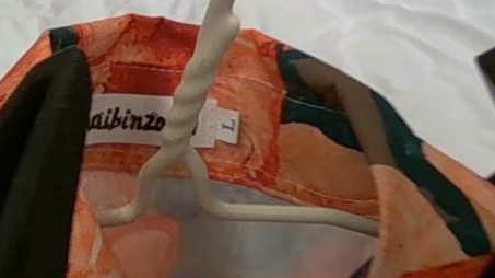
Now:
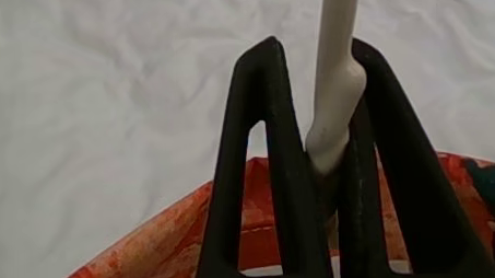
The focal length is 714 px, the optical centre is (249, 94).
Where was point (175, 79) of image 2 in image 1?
[84, 16]
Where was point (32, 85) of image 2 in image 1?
out of view
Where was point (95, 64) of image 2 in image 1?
[3, 2]
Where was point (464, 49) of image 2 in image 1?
out of view
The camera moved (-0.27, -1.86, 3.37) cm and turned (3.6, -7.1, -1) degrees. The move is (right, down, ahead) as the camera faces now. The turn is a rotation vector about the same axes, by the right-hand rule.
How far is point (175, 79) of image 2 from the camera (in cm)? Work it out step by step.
Match in image 1: (84, 16)
Lens distortion: small
With the camera's turn undone = (84, 16) rotated by (-3.6, 7.1, 1) degrees = (177, 60)
Disparity in y = 60 - 79 = -19 px
Pixels from centre = 60 - 94 = -34 px
Depth = (focal length × move down - pixels from centre × move ahead) / disparity = (714 × (-1.86) - (-34) × 3.37) / (-19) = (-1328.04 - (-114.58)) / (-19) = -1213.46 / (-19) = 63.9 cm
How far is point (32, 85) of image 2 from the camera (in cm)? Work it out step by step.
Match in image 1: out of view, so can't triangulate
Depth ≈ 64.8 cm
